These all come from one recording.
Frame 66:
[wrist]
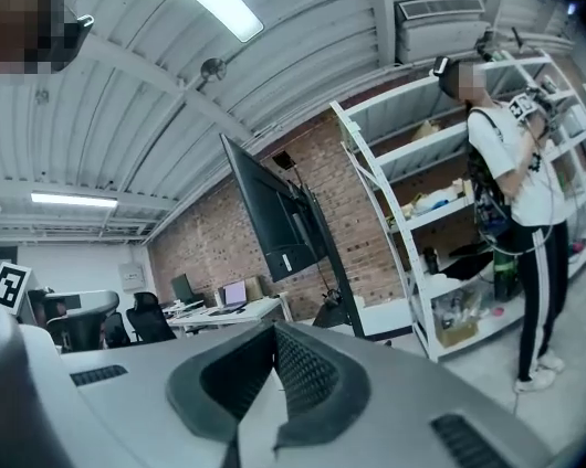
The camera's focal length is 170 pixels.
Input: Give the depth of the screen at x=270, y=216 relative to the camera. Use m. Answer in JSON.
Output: {"estimate_m": 0.67}
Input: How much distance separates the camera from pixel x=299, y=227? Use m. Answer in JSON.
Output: {"estimate_m": 0.91}
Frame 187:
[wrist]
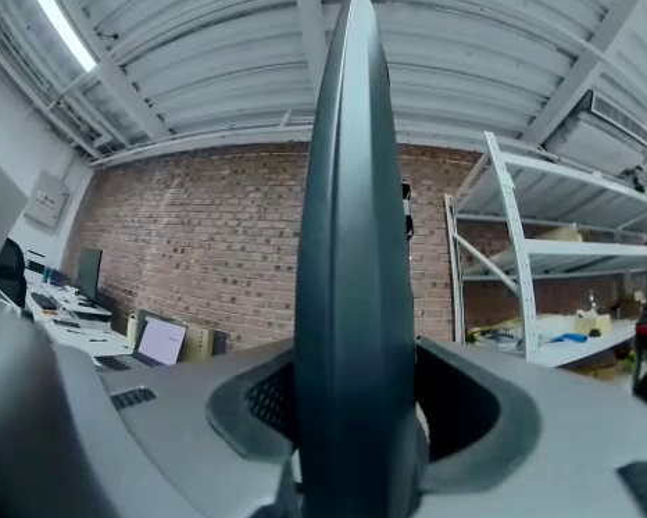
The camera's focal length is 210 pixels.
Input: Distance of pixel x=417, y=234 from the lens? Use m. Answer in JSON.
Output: {"estimate_m": 1.27}
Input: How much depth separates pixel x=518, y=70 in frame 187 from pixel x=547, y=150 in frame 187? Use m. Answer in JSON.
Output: {"estimate_m": 0.34}
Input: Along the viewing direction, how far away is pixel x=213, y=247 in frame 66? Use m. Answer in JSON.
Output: {"estimate_m": 2.30}
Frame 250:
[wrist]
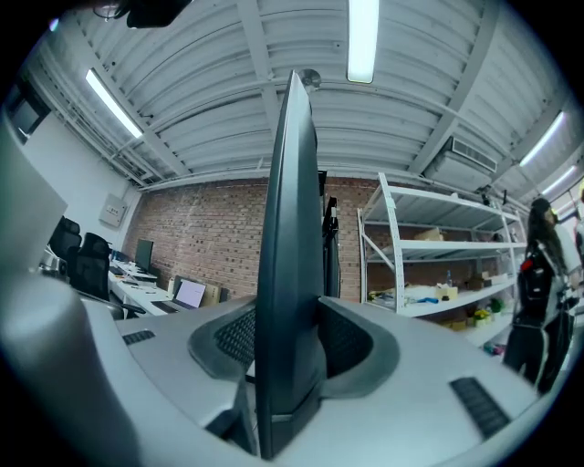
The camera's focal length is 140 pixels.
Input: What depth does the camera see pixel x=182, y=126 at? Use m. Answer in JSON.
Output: {"estimate_m": 1.37}
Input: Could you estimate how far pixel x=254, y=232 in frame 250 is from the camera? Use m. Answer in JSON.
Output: {"estimate_m": 1.61}
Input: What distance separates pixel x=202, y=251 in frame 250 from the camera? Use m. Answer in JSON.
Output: {"estimate_m": 1.59}
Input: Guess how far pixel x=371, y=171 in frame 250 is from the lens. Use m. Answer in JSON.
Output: {"estimate_m": 1.57}
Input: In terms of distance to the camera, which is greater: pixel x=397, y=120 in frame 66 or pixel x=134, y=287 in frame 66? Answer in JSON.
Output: {"estimate": "pixel x=134, y=287 in frame 66"}
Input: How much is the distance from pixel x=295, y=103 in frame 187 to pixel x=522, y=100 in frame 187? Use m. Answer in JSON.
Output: {"estimate_m": 2.06}
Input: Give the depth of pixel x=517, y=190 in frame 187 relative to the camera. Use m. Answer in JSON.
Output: {"estimate_m": 0.80}
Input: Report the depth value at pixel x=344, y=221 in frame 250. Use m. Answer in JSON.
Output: {"estimate_m": 1.52}
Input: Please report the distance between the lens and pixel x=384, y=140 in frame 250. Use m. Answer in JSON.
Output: {"estimate_m": 1.41}
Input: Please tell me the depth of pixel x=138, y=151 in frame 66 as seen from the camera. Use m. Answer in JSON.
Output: {"estimate_m": 1.47}
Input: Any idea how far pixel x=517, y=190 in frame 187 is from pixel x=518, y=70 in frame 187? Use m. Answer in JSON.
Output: {"estimate_m": 1.11}
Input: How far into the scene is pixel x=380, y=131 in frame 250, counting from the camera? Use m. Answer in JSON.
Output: {"estimate_m": 1.32}
